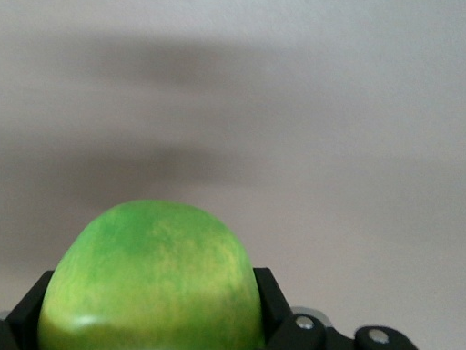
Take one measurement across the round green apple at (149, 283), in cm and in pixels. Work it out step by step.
True span ≈ 7.2 cm
Endpoints: (50, 283), (255, 283)
Apparent span = 255 − 50 = 205 px
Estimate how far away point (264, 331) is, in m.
0.126
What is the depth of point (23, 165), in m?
0.334
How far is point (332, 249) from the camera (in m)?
0.339
